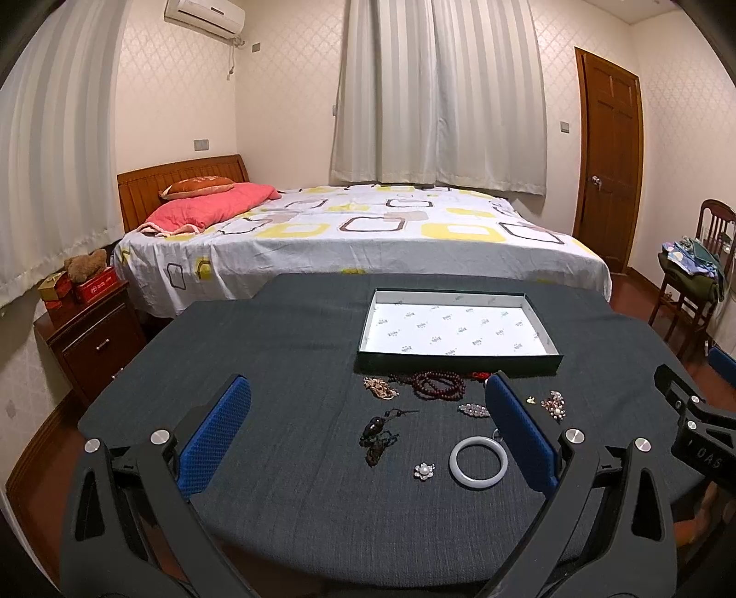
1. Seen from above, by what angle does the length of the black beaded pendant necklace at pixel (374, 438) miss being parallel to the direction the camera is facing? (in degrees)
38
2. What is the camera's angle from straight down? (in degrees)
61
